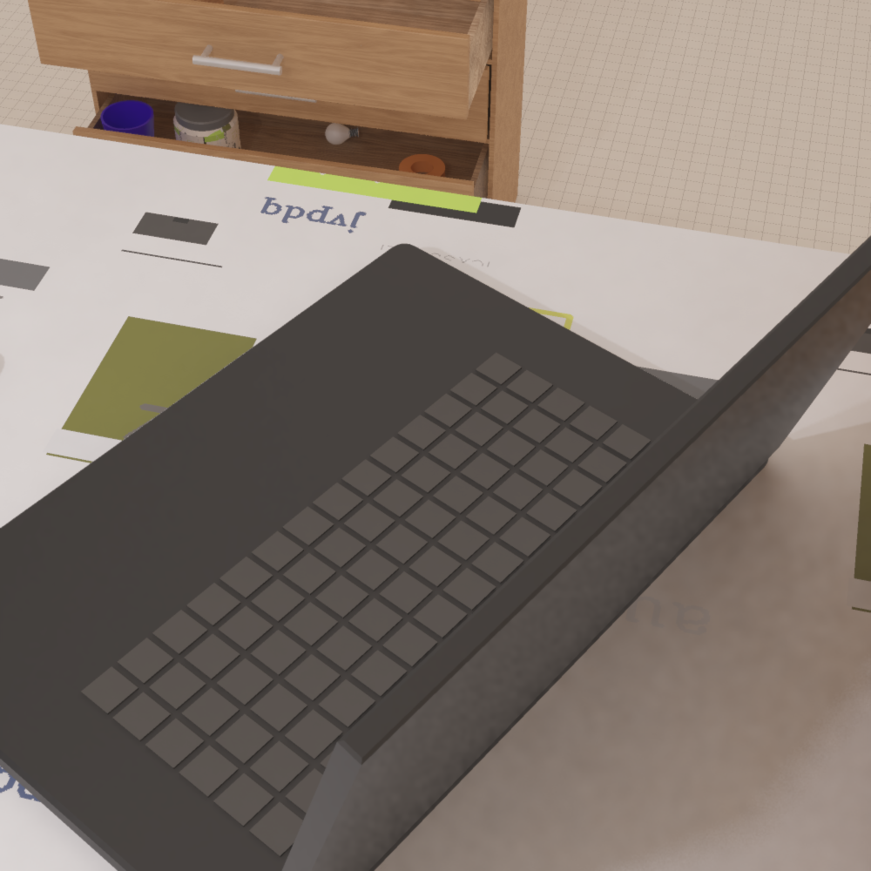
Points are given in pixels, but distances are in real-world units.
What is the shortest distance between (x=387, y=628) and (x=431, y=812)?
0.08 m

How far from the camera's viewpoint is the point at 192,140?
212.3 cm

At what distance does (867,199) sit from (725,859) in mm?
1946

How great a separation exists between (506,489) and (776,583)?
0.12 m

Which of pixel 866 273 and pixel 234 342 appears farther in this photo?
pixel 234 342

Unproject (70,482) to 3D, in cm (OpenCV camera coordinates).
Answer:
(-16.5, 2.1, 68.7)

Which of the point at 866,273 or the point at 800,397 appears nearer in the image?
the point at 866,273

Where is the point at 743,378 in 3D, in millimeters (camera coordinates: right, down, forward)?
(90, -17, 446)

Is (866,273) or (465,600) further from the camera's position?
(465,600)

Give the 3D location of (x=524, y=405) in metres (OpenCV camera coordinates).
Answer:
(0.042, -0.014, 0.721)

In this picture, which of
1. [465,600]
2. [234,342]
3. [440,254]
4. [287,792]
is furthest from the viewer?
[440,254]

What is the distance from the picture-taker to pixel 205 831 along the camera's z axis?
56.4 cm

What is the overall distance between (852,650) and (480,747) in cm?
17.4

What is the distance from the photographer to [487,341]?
75.4 centimetres

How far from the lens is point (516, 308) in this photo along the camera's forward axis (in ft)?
2.53

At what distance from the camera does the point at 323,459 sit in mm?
697

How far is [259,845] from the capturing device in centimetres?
56.0

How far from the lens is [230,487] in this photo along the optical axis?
0.69 m

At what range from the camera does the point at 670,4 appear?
276.6cm

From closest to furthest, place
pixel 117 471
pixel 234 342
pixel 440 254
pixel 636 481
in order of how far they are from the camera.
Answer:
pixel 636 481
pixel 117 471
pixel 234 342
pixel 440 254

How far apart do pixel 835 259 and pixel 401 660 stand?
14.02 inches

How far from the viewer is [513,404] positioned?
28.39 inches

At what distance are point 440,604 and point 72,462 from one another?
0.20 meters
